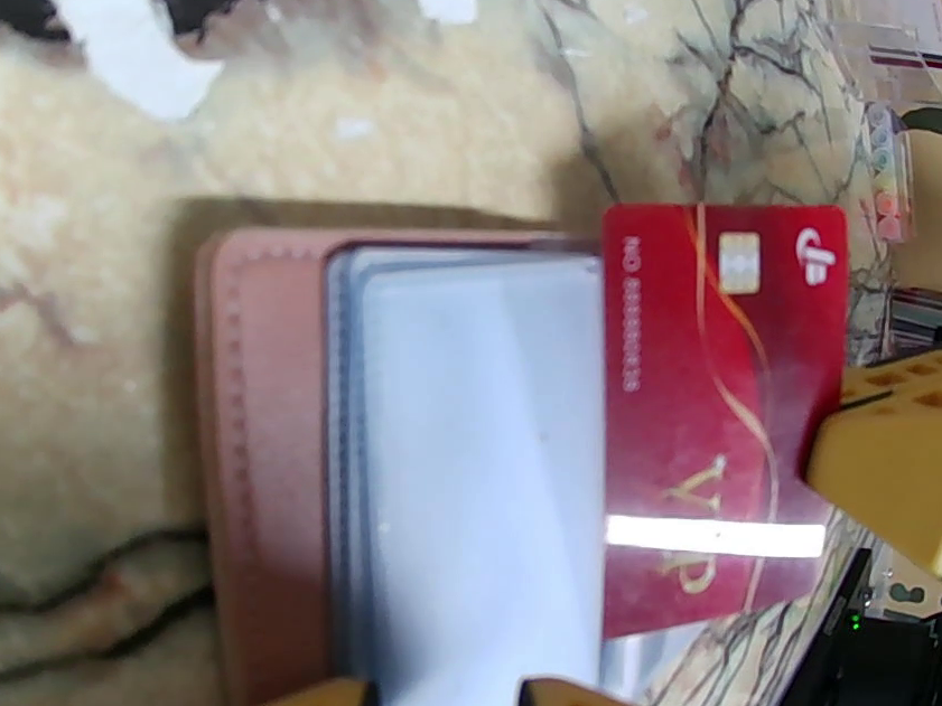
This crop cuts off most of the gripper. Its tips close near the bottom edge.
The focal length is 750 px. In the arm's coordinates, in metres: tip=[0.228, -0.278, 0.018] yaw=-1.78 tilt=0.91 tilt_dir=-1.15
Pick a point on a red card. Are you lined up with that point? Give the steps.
Red card: at (723, 301)
Spot straight below the gripper: (388, 672)
Gap right in the image ≈ 0.066 m
Gap up in the image ≈ 0.052 m
Image right, in the arm's axes = (cos(yaw), sin(yaw)) = (cos(-1.78), sin(-1.78)) = (-0.208, -0.978)
Image up, in the arm's axes = (-sin(yaw), cos(yaw)) = (0.978, -0.208)
Move = gap right × image right + gap up × image up = 0.066 × (-0.208, -0.978) + 0.052 × (0.978, -0.208) = (0.037, -0.075) m
Goal = tip + move = (0.228, -0.278) + (0.037, -0.075) = (0.265, -0.353) m
Distance to move = √(0.037² + (-0.075)²) = 0.084 m
Lined up (within 0.02 m)? 0.084 ≥ 0.02, so no
